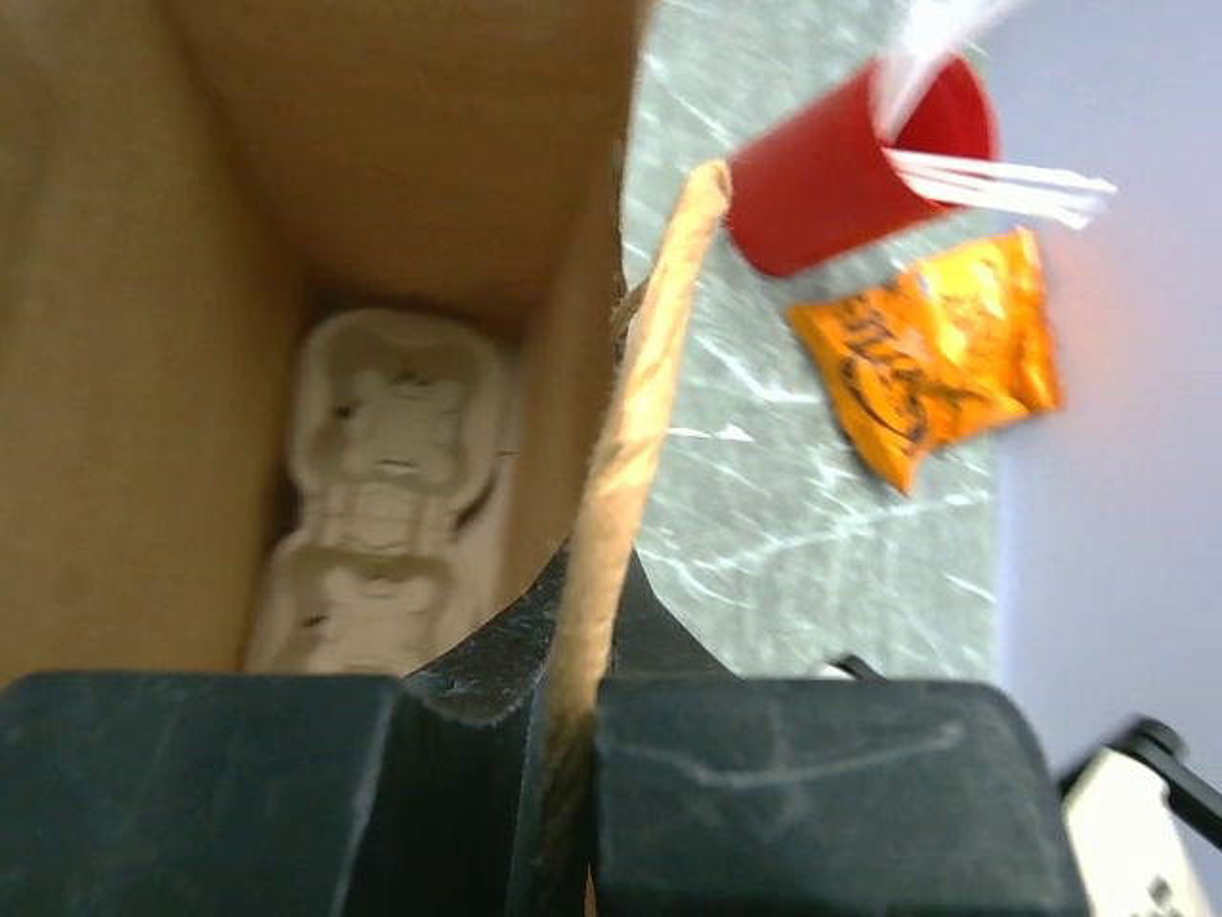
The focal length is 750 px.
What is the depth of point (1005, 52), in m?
0.705
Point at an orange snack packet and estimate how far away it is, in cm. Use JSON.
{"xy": [936, 358], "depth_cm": 58.4}
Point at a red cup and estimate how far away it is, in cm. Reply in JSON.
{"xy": [821, 191], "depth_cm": 47.0}
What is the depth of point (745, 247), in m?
0.550
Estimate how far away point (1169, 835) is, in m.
0.370
